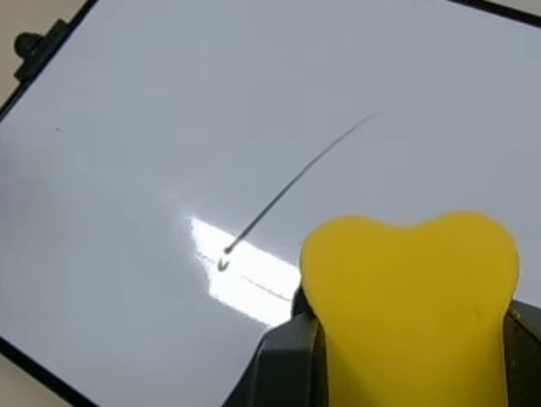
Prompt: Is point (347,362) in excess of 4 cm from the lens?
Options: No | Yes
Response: Yes

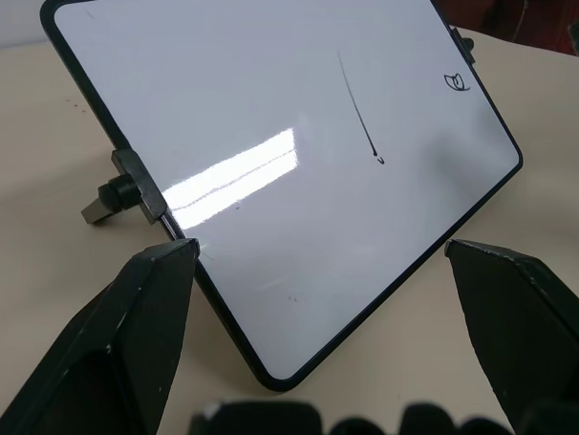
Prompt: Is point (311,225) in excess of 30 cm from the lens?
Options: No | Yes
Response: No

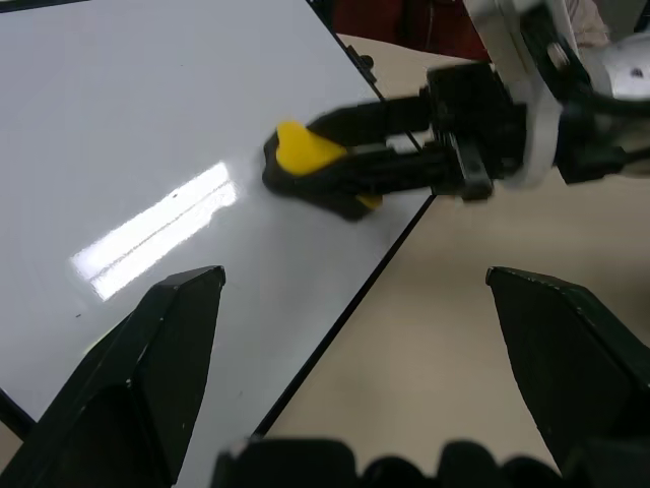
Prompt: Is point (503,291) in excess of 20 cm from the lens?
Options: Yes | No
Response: No

